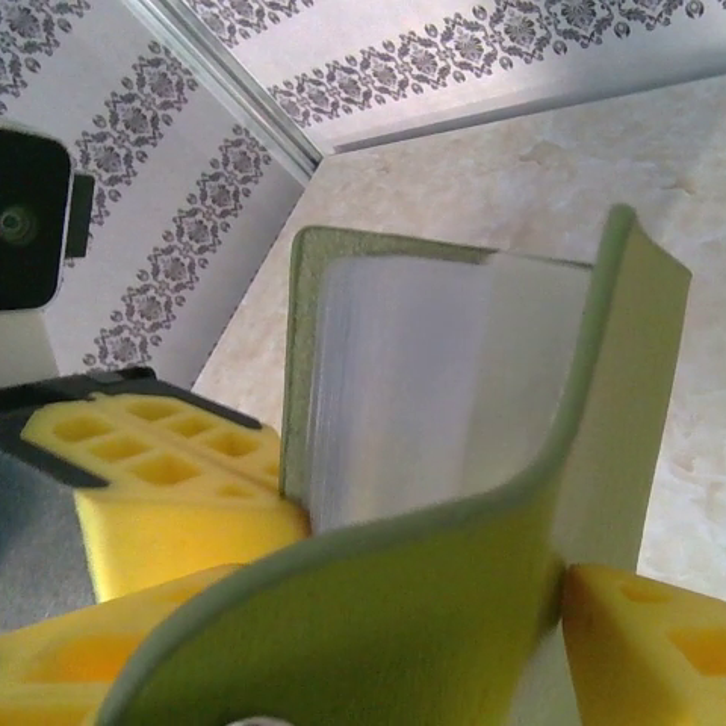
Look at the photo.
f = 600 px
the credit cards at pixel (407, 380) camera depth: 10 cm
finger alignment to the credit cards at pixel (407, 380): left by 0 cm; up by 3 cm
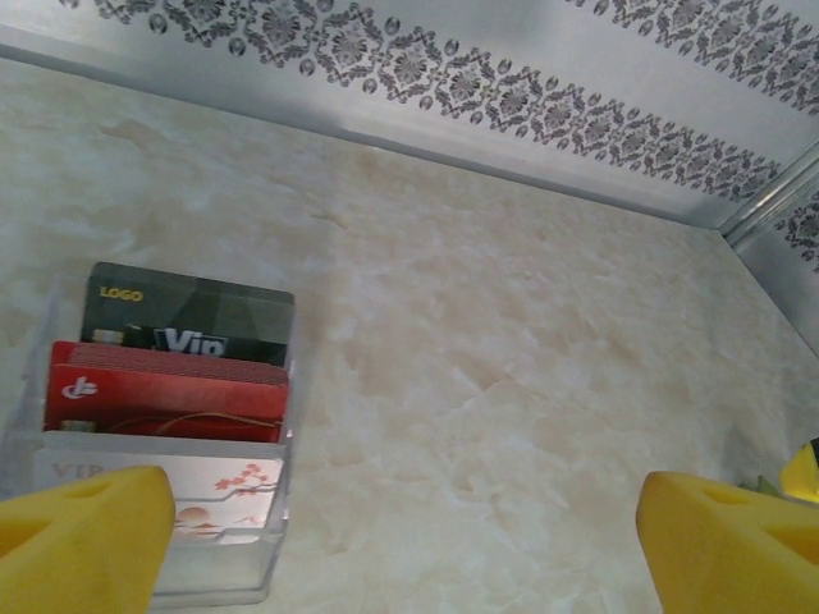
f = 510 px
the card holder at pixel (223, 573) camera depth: 22 cm
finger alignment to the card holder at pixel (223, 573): left by 8 cm; down by 13 cm
